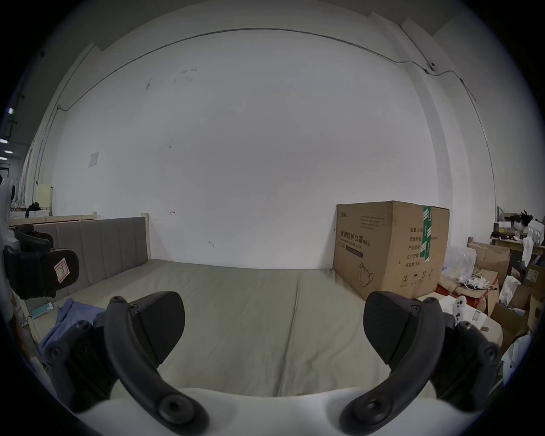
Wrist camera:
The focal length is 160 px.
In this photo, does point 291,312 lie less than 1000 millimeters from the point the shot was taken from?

yes

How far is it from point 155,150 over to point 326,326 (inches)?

65.1 inches

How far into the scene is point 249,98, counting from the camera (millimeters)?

1073 millimeters

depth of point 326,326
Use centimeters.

49.4 centimeters

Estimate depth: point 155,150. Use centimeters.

106.8 centimeters

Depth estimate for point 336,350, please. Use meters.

0.368 meters

